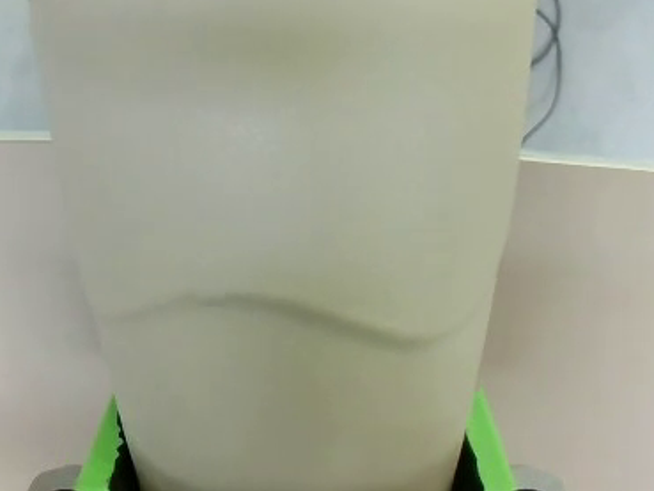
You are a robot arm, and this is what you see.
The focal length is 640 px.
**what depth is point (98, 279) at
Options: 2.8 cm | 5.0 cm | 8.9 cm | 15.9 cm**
8.9 cm

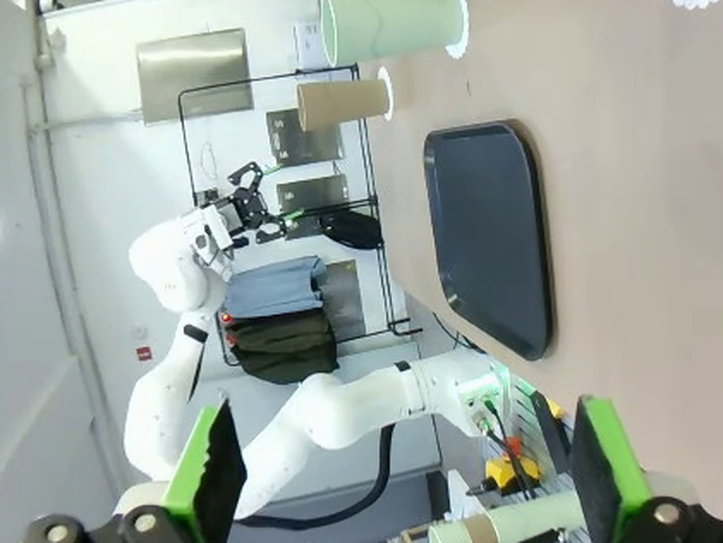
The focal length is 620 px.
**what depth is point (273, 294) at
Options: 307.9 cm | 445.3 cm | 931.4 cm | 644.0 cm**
445.3 cm

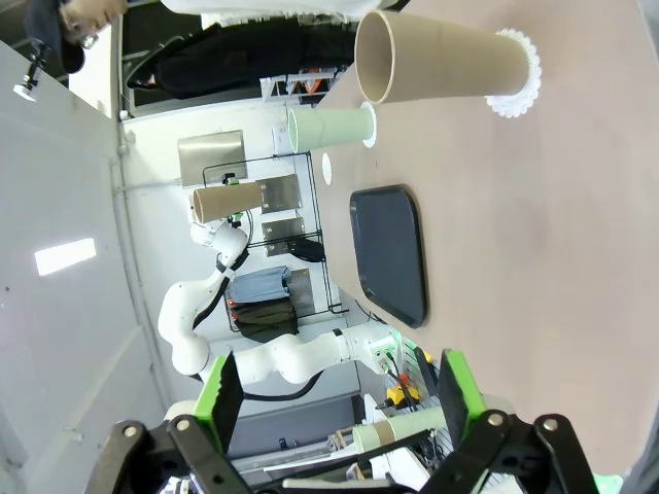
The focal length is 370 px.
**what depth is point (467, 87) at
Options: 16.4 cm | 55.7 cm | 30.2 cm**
30.2 cm

